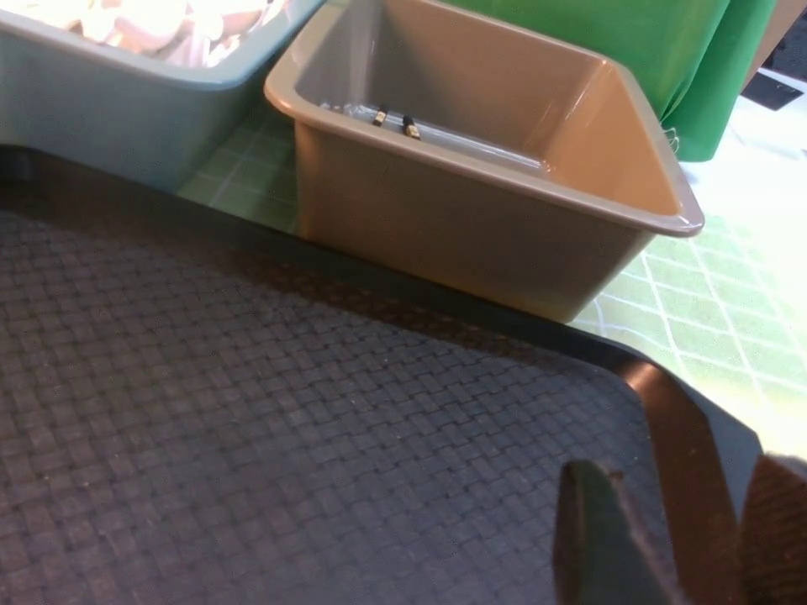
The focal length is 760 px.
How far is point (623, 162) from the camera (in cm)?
49.7
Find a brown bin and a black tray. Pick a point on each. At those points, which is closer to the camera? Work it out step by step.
Brown bin: at (511, 207), depth ≈ 38.0 cm
Black tray: at (190, 414), depth ≈ 30.7 cm
Comparison: 30.7 < 38.0
Closer: black tray
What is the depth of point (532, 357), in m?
0.407
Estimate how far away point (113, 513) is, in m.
0.261
